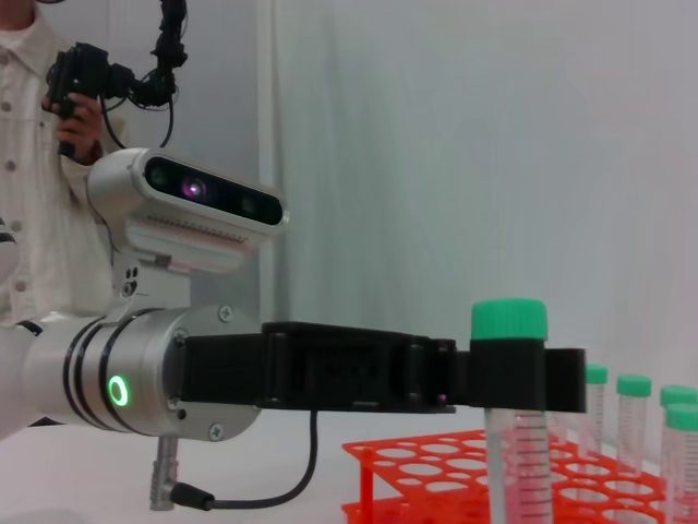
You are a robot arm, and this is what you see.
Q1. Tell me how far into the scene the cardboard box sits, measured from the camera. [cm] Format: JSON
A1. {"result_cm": null}

Q2. Identify whichever of the person and the surface at <533, 273> lies farther from the camera. Format: JSON
A2. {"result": "person"}

